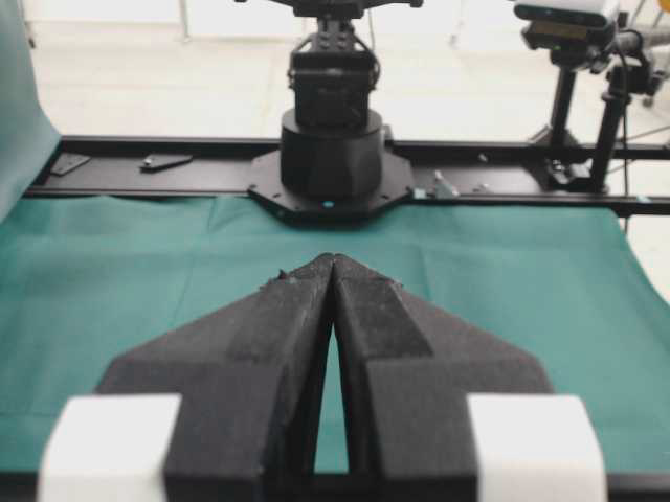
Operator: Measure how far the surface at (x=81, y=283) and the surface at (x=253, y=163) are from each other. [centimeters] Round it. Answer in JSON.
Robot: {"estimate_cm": 27}
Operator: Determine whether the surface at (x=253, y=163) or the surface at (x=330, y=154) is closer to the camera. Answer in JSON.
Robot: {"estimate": "surface at (x=330, y=154)"}
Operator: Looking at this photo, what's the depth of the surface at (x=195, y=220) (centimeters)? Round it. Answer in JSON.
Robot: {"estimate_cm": 72}
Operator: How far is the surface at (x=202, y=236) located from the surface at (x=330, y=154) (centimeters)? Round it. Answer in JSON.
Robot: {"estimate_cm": 16}
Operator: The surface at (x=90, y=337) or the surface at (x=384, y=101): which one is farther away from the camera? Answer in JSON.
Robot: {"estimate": "surface at (x=384, y=101)"}
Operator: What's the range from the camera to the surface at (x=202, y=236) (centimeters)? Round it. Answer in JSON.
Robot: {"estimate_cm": 70}
